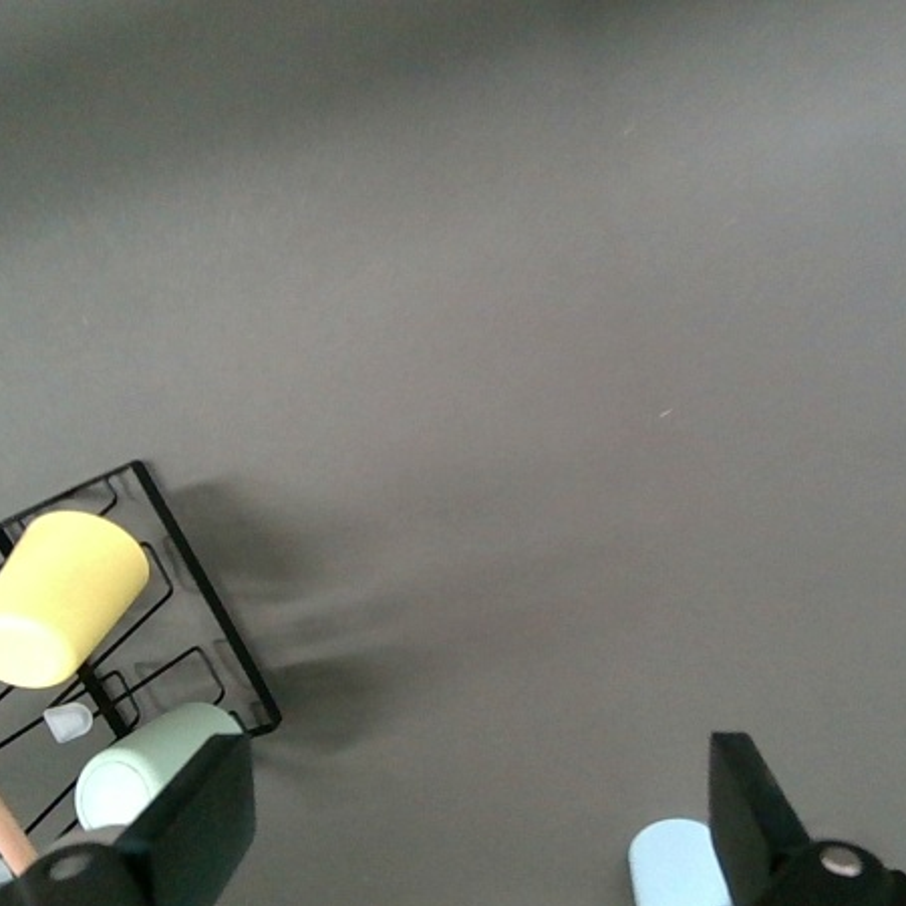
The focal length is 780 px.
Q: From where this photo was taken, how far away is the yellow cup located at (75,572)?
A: Its depth is about 45.2 cm.
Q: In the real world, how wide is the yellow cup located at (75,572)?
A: 7.0 cm or so.
